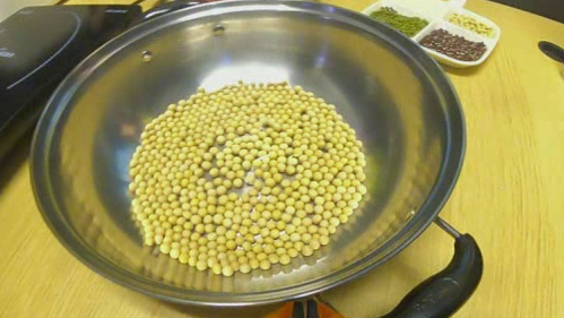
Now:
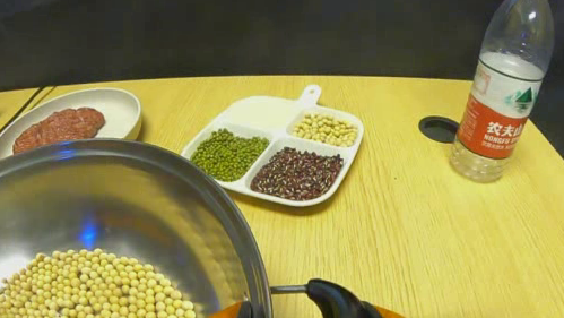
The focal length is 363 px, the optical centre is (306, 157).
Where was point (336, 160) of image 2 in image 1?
[480, 45]
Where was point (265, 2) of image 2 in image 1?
out of view
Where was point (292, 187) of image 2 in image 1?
[450, 52]
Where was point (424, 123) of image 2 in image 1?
[542, 45]
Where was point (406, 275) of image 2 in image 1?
[528, 130]
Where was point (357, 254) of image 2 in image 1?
[495, 107]
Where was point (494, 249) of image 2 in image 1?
out of view
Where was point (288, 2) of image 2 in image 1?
out of view
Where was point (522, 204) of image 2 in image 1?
out of view
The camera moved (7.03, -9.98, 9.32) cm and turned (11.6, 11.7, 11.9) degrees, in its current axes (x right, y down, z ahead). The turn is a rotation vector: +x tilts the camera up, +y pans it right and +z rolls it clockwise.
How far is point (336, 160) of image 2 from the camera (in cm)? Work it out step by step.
Match in image 1: (480, 45)
Lens distortion: too large to triangulate
Estimated depth ≈ 34.3 cm
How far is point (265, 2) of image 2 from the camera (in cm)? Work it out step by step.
Match in image 1: out of view, so can't triangulate
Estimated depth ≈ 47.7 cm
